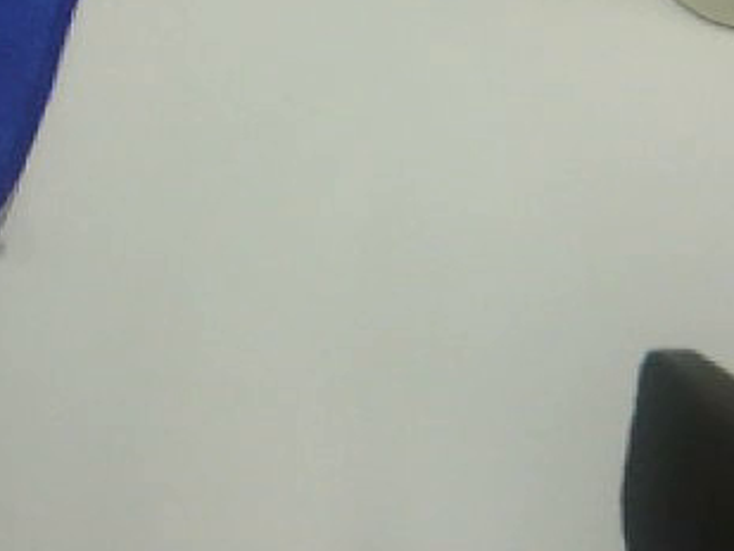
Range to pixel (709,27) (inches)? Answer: The camera is 17.3 inches from pixel (709,27).
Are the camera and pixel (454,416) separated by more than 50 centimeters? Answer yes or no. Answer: no
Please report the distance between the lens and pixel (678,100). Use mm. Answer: Estimated at 422 millimeters.
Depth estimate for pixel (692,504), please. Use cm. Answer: 11.0 centimeters.
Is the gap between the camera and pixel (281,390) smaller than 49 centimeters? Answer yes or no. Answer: yes
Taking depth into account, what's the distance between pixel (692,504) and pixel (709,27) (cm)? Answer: Around 36.0 centimeters, point to point.
